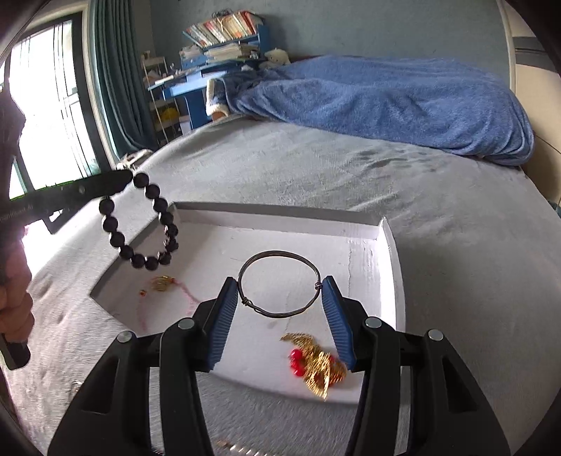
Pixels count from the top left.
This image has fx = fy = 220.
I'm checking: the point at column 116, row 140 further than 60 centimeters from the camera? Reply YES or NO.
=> YES
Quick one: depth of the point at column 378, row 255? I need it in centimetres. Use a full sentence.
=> The estimated depth of the point at column 378, row 255 from the camera is 21.6 centimeters.
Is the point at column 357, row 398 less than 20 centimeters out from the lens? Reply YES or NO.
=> YES
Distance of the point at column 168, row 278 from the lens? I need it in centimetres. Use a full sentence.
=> The estimated depth of the point at column 168, row 278 from the camera is 21.8 centimeters.
